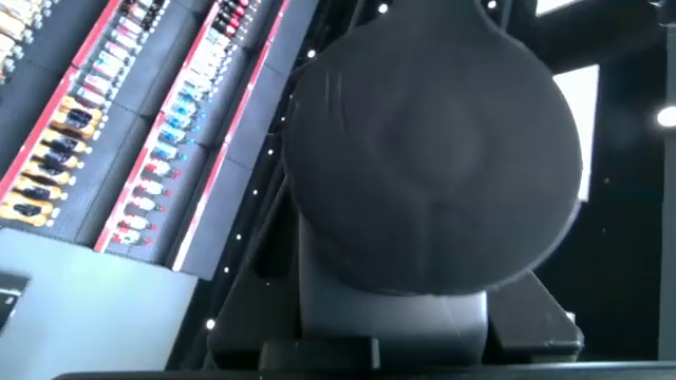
Prompt: How far from the camera would you say the surface at column 42, row 189 is? Answer in a sentence.
Response: The z-distance from the camera to the surface at column 42, row 189 is 1.83 m.

Prompt: From this vantage point, how far off is the surface at column 35, row 169? Answer in a sentence.
Response: The range from the camera to the surface at column 35, row 169 is 1.83 m.

Prompt: What's the distance to the surface at column 18, row 150 from the camera position? Answer in a sentence.
Response: Measured from the camera, the surface at column 18, row 150 is 1.79 m away.

